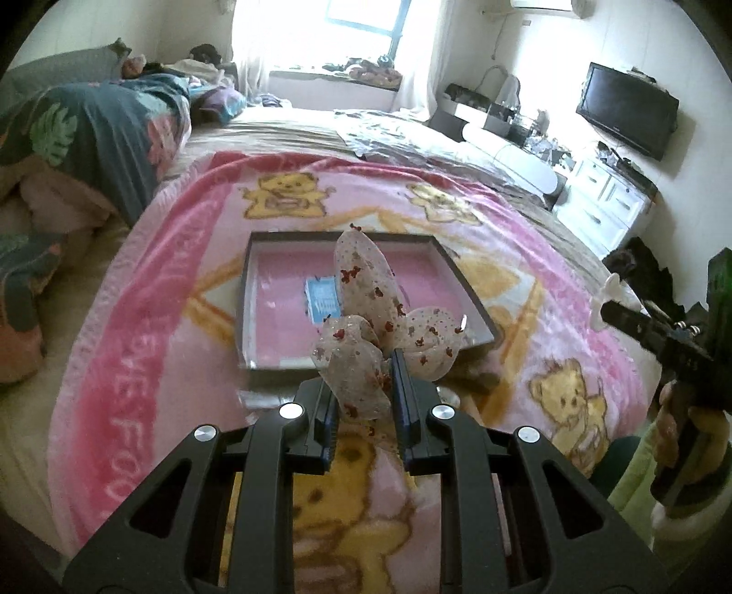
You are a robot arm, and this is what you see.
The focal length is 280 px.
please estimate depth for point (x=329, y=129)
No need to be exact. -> 43 inches.
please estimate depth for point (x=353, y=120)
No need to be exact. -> 53 inches.
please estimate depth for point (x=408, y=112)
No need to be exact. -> 95 inches.
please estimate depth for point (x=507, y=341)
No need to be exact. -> 15 inches.
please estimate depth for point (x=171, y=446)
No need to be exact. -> 7 inches.
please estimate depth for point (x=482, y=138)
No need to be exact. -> 77 inches.
